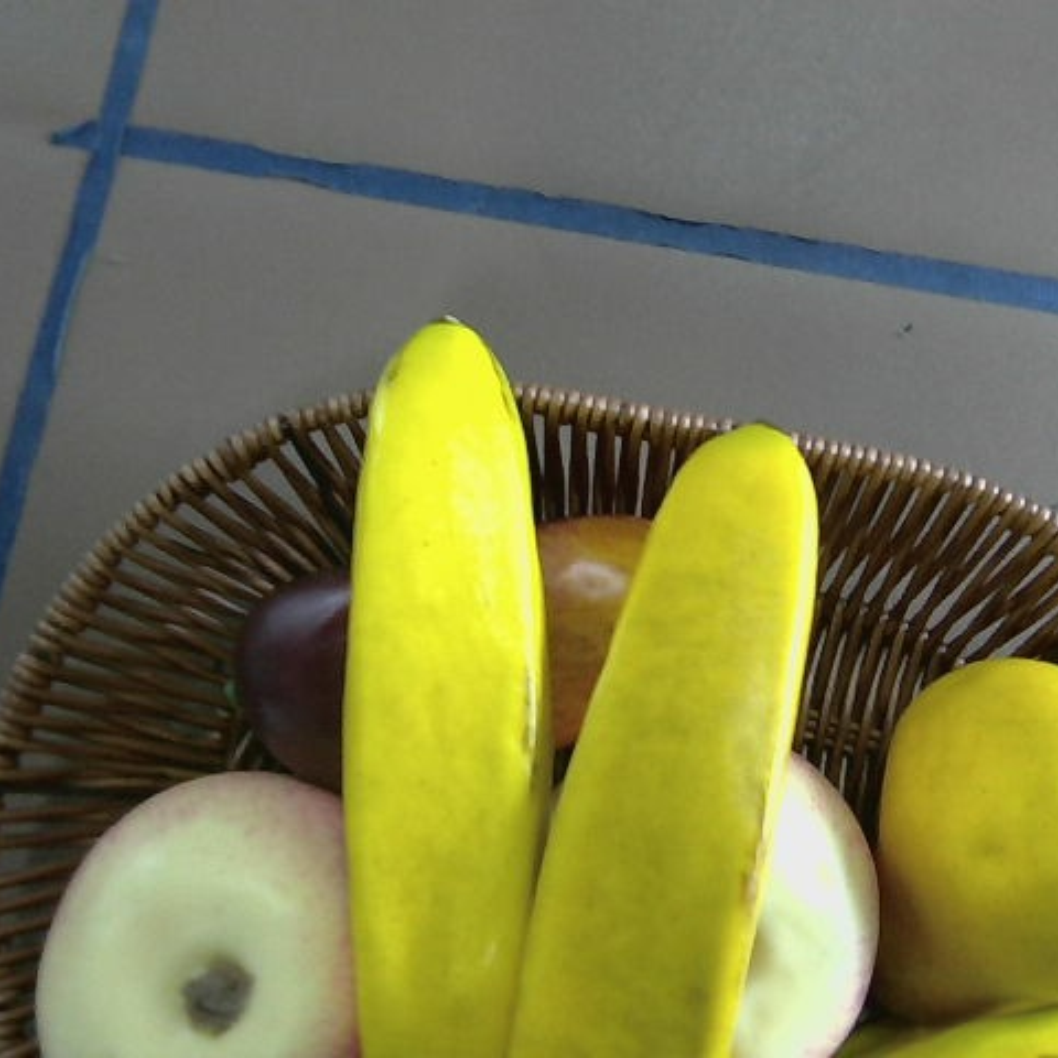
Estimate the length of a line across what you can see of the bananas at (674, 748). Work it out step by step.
True size ≈ 3.7 cm
Endpoints: (580, 730), (785, 771)
Apparent size = √((785 − 580)² + (771 − 730)²) = 209 px
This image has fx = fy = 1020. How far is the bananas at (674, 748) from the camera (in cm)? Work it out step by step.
Distance = focal length × true size / apparent size = 1020 × 3.7 / 209 = 18.1 cm
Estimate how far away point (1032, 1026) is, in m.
0.21
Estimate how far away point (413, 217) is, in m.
0.30
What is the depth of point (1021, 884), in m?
0.20
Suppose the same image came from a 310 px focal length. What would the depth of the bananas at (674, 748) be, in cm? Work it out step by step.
Distance = focal length × true size / apparent size = 310 × 3.7 / 209 = 5.5 cm
